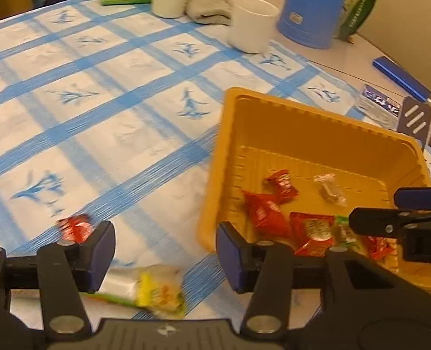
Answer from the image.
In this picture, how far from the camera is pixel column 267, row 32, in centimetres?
55.0 centimetres
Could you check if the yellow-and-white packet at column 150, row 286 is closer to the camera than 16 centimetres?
no
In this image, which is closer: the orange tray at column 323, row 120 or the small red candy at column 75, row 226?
the small red candy
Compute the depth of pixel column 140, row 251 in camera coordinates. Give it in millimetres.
302 millimetres
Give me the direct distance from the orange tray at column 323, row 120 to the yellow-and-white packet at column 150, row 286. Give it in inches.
10.7 inches
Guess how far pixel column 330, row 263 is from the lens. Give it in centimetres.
9.0 centimetres
